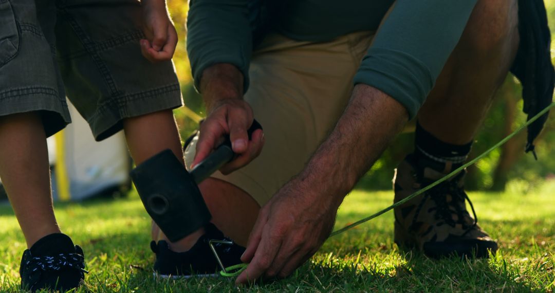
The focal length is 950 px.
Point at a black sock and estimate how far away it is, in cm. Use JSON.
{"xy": [438, 151], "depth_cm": 171.5}
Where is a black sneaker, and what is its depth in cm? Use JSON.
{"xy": [198, 256], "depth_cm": 153.3}
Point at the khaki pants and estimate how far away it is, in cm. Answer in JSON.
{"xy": [293, 105], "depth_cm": 185.3}
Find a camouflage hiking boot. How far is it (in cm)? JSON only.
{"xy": [437, 215], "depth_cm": 168.1}
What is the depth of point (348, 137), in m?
1.357
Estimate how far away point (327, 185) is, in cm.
134.3
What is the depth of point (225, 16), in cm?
183.3
